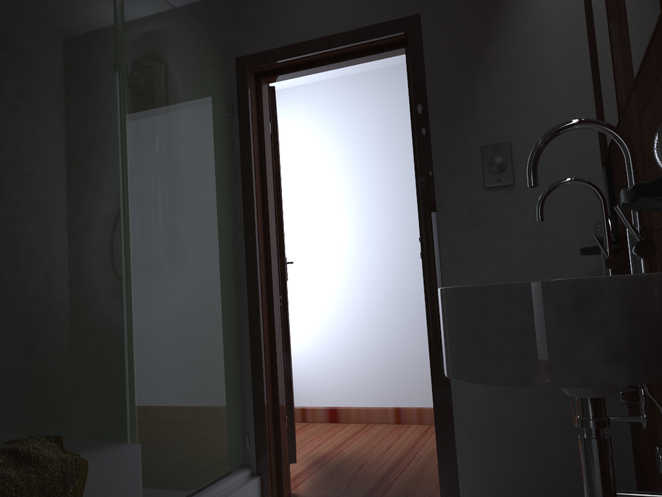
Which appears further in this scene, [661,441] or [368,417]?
[368,417]

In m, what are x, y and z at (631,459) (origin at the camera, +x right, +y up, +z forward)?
(1.03, -0.73, 1.98)

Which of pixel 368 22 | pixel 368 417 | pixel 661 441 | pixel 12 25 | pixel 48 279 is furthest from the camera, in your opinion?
pixel 368 417

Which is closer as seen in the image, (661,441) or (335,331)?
(661,441)

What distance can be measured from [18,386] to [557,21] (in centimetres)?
236

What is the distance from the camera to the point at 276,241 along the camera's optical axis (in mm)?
2677

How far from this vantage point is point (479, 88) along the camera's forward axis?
2246 millimetres

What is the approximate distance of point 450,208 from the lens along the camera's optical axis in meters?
2.26

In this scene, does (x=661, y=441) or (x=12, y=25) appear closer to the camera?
(x=661, y=441)

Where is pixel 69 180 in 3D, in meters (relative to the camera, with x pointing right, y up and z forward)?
(-0.90, 0.23, 1.99)

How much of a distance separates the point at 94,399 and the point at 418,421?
7.98 feet

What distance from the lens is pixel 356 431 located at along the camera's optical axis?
375 centimetres

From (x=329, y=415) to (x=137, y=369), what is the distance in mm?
2344

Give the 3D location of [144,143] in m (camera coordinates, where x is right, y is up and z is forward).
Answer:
(-0.66, 0.38, 2.05)

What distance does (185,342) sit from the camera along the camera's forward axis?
217 cm

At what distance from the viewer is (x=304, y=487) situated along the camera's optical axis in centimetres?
267

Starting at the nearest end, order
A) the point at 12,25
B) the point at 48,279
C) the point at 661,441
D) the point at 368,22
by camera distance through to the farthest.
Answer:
the point at 661,441
the point at 48,279
the point at 12,25
the point at 368,22

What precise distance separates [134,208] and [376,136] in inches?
94.5

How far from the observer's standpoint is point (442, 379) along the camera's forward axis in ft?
7.31

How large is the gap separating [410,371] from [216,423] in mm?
1857

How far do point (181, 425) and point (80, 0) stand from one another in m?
1.56

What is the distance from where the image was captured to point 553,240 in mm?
2115

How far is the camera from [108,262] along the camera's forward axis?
6.27 feet
